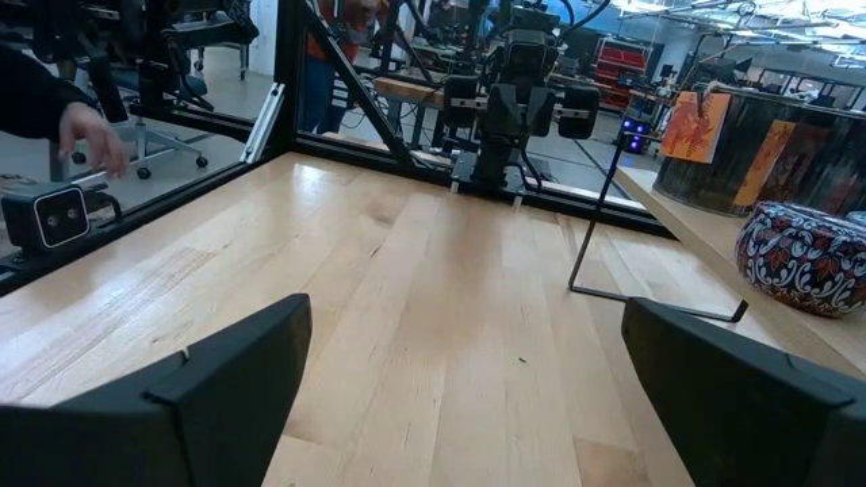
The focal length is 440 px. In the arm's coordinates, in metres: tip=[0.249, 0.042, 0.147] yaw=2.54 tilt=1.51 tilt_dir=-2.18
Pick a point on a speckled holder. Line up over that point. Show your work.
Speckled holder: pixel (805, 257)
Where the gripper would land: below the image
Gap right in the image ≈ 0.185 m
Gap up in the image ≈ 0.109 m
Image right, in the arm's axes = (cos(yaw), sin(yaw)) = (cos(2.54), sin(2.54)) = (-0.824, 0.566)
Image up, in the arm's axes = (-sin(yaw), cos(yaw)) = (-0.566, -0.824)
Move = gap right · image right + gap up · image up = 0.185 · (-0.824, 0.566) + 0.109 · (-0.566, -0.824) = (-0.214, 0.015) m
Target = tip + move = (0.249, 0.042) + (-0.214, 0.015) = (0.035, 0.057) m
Length of the move = √((-0.214)² + 0.015²) = 0.215 m
Lined up already (within 0.02 m)? 0.215 ≥ 0.02, so no
